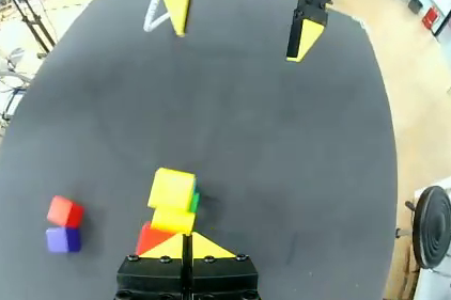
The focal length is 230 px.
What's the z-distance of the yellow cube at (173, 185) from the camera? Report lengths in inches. 7.0 inches
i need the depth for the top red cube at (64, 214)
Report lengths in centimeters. 22.8 centimeters
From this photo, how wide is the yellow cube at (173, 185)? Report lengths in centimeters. 3.3 centimeters
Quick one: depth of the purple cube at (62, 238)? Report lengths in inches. 8.6 inches
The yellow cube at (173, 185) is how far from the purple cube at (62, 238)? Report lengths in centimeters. 16.1 centimeters
